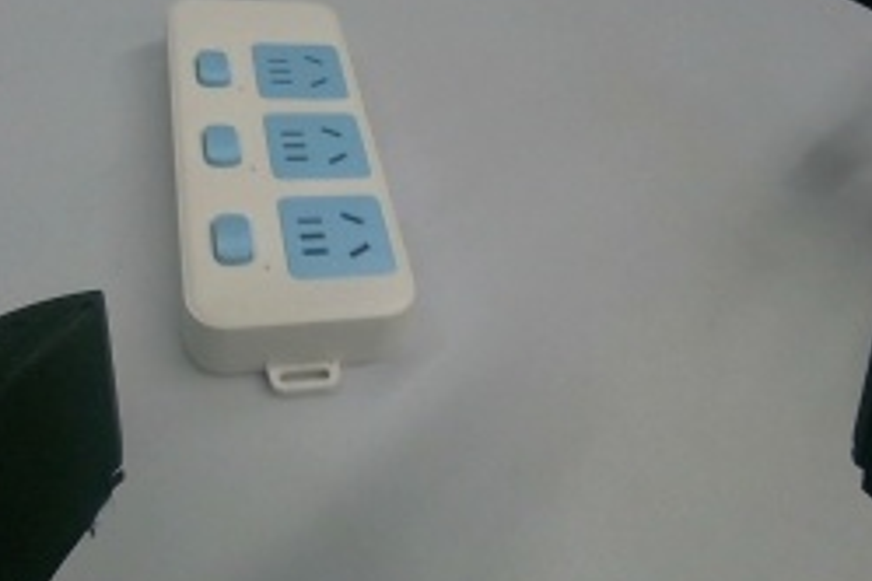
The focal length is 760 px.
Query: Is the power strip located at <295, 271>'s width under 20cm? Yes or no?
Result: yes
